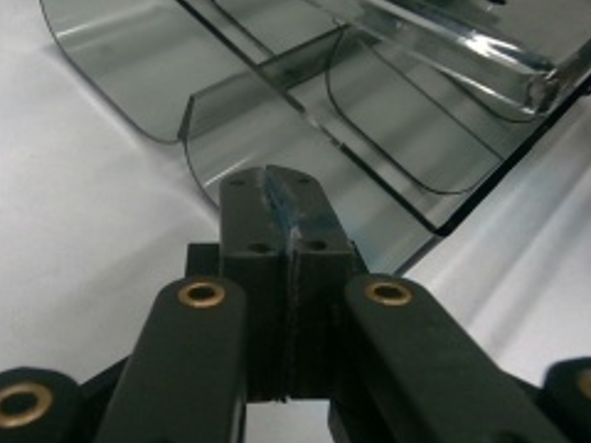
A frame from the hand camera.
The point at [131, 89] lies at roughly 154 millimetres from the camera.
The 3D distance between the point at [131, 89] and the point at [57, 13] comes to 36 millimetres.
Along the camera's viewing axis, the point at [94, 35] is 160 millimetres out.
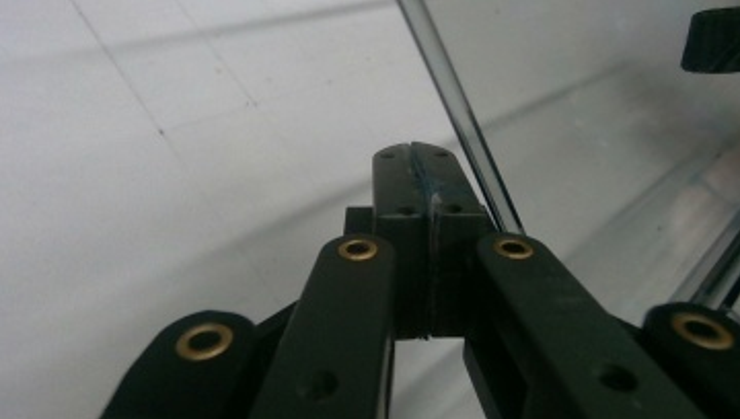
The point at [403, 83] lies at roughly 175 millimetres from the camera.
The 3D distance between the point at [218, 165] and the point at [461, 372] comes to 91 millimetres.
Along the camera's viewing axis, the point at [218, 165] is 132 millimetres out.
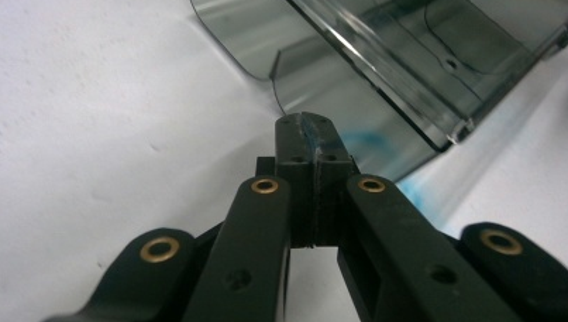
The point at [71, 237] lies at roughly 91 millimetres from the camera.
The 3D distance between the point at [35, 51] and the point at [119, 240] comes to 80 millimetres.
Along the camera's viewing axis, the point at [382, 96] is 149 millimetres out.
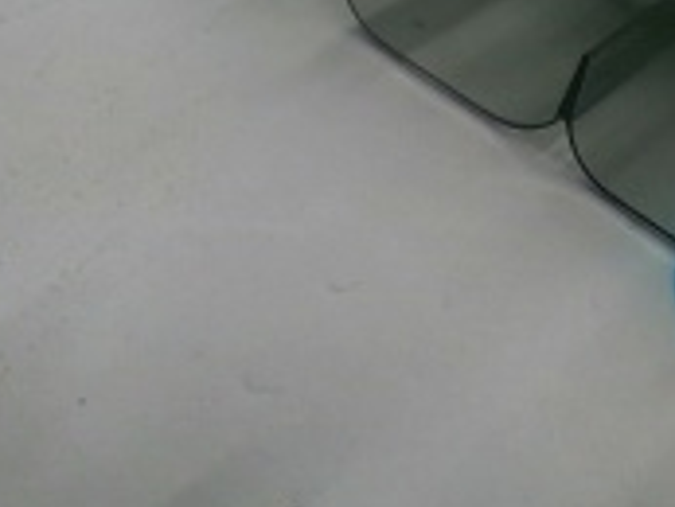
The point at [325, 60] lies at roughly 184 millimetres from the camera.
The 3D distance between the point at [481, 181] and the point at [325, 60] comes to 45 millimetres.
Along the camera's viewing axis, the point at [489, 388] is 137 millimetres out.
